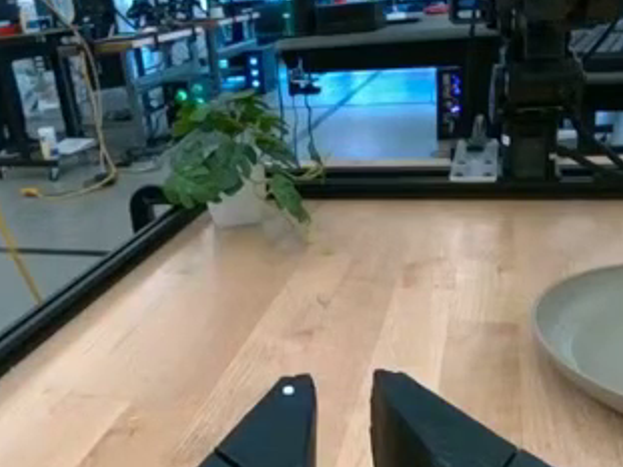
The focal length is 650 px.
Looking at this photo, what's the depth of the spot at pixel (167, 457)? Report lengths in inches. 14.3 in
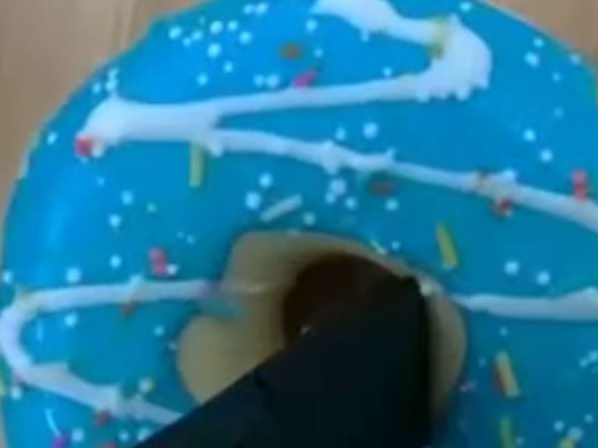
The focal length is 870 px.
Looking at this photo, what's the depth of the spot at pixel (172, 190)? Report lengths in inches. 3.5 in
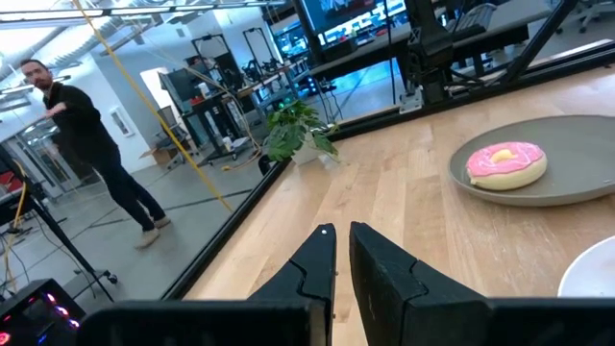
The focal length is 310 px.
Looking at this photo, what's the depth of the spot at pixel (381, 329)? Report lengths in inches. 2.9 in
